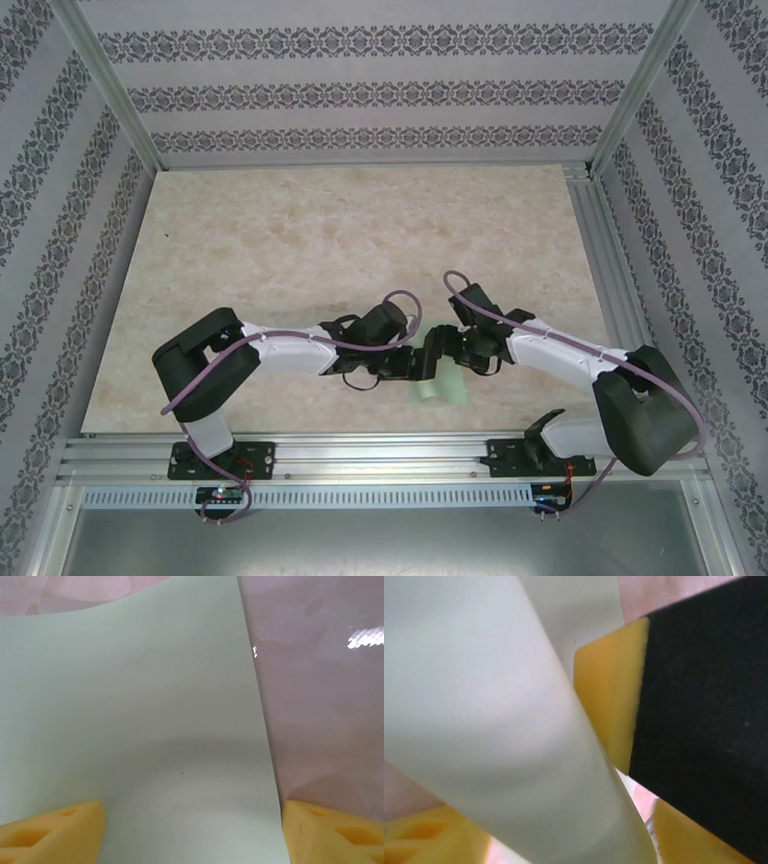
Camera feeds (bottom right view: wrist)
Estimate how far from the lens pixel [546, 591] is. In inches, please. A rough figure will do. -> The depth is 4 inches.
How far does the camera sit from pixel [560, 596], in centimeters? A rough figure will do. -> Looks like 10 centimeters.
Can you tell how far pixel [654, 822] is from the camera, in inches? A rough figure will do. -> Maybe 4 inches.
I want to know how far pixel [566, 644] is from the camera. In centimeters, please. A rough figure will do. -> Depth: 11 centimeters.
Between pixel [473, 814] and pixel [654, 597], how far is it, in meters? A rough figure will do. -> They're about 0.16 meters apart.
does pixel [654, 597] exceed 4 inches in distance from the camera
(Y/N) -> Y
